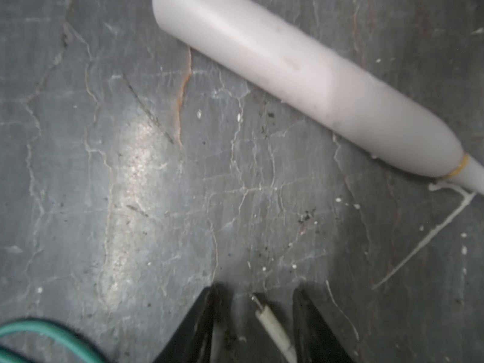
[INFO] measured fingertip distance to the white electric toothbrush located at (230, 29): 10.4cm.
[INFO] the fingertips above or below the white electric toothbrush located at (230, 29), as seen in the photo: Below.
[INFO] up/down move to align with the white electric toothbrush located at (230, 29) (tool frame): 10.1cm up.
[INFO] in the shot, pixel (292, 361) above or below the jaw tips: Below.
